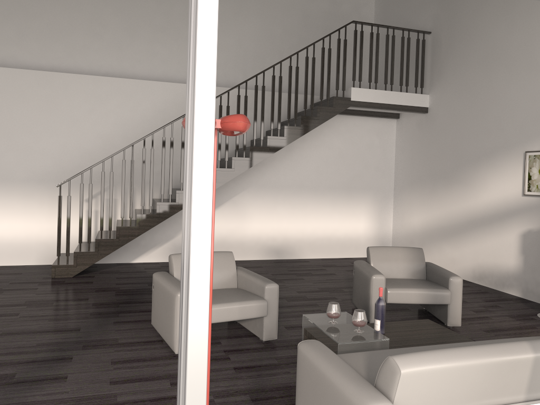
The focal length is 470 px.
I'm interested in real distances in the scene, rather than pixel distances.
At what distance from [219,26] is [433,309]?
6.52m

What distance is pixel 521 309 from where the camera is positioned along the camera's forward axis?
18.3 feet

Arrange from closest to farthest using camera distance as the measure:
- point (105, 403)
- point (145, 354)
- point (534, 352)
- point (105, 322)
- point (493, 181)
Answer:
point (534, 352), point (105, 403), point (145, 354), point (105, 322), point (493, 181)

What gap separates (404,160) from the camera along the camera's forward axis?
8787mm

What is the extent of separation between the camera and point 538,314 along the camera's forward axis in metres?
5.38

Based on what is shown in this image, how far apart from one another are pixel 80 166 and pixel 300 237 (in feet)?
12.9

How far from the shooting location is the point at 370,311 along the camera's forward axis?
469cm

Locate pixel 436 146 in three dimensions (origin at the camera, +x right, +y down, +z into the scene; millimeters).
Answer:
(2819, -634, 7894)

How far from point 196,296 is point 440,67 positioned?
7644 millimetres

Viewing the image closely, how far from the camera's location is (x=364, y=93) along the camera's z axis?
25.5ft

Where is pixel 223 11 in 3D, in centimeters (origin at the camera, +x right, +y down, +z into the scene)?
(-89, -334, 903)

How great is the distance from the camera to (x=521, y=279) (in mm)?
6164

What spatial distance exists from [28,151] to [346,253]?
5710mm

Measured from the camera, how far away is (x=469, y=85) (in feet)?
23.6

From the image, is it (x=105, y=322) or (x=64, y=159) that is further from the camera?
(x=64, y=159)

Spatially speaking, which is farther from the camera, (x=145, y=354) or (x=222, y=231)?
(x=222, y=231)

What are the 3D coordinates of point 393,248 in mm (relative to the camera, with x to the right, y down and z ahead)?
(1423, 742, 5400)

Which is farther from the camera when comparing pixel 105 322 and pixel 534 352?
pixel 105 322

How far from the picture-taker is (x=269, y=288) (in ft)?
13.5

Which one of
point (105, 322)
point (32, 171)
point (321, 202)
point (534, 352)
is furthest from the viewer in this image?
point (321, 202)

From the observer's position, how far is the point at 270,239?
8.38 metres

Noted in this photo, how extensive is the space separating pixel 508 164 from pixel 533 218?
0.84 metres

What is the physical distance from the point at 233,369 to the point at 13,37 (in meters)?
7.17
